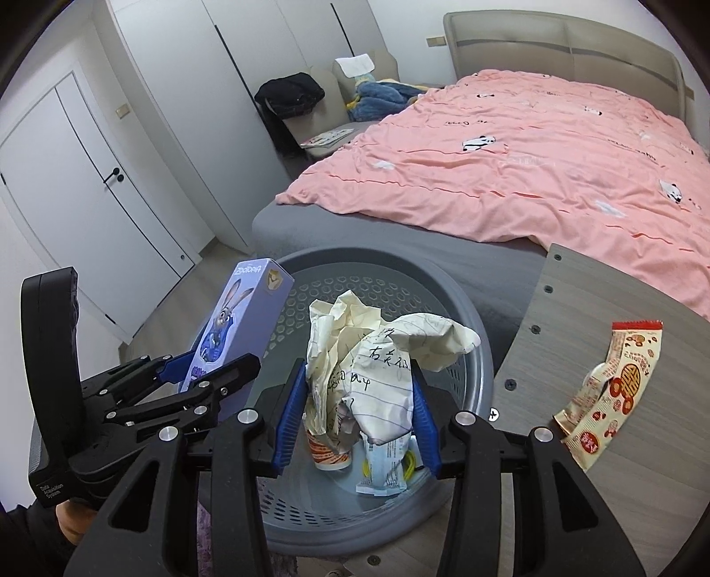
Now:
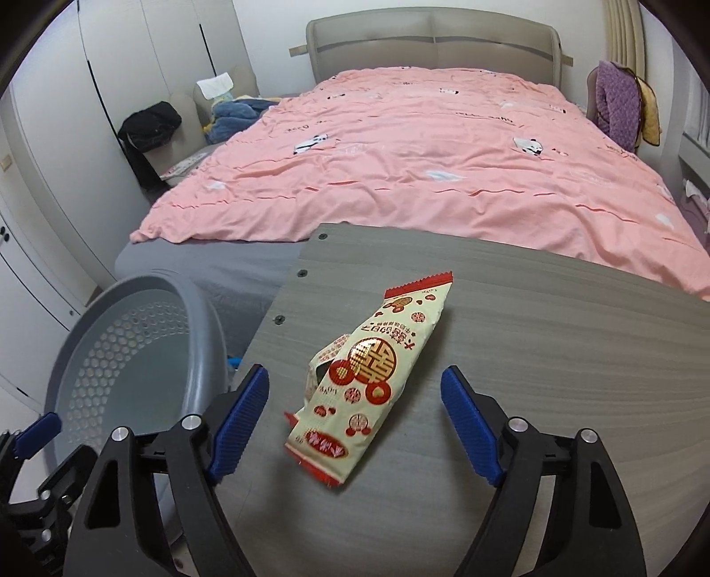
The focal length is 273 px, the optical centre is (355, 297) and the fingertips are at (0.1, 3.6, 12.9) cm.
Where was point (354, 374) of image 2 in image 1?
[621, 389]
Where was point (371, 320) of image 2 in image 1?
[625, 348]
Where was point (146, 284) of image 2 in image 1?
[364, 257]
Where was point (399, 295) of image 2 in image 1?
[628, 330]
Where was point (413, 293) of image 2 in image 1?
[640, 332]
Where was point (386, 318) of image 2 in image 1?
[634, 349]
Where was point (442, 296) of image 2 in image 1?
[659, 339]
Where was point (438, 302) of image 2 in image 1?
[658, 344]
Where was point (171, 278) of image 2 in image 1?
[414, 260]
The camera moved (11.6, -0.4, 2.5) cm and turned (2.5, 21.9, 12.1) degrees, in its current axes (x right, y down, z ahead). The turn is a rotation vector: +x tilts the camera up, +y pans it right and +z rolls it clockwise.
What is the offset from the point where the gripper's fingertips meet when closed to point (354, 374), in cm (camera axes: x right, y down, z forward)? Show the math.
Same point in image 1: (621, 389)
Lens distortion: too large to triangulate
Estimated depth ≈ 11.6 cm
Right of the camera = (x − centre x) × depth ÷ focal length = (354 − 355) × 11.6 ÷ 273 = 0.0 cm
Down from the camera = (y − centre y) × depth ÷ focal length = (374 − 297) × 11.6 ÷ 273 = 3.3 cm
Offset = (right, down, depth) − fingertips = (0.0, 3.3, 11.6) − (0.1, 3.6, 12.9) = (-0.1, -0.3, -1.3) cm
Between the fingers? yes
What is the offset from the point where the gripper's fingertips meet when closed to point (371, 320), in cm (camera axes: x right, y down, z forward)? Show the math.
Same point in image 1: (625, 348)
Lens distortion: too large to triangulate
Estimated depth ≈ 13.8 cm
Right of the camera = (x − centre x) × depth ÷ focal length = (371 − 355) × 13.8 ÷ 273 = 0.8 cm
Down from the camera = (y − centre y) × depth ÷ focal length = (320 − 297) × 13.8 ÷ 273 = 1.2 cm
Offset = (right, down, depth) − fingertips = (0.8, 1.2, 13.8) − (0.1, 3.6, 12.9) = (0.7, -2.4, 0.9) cm
Between the fingers? no
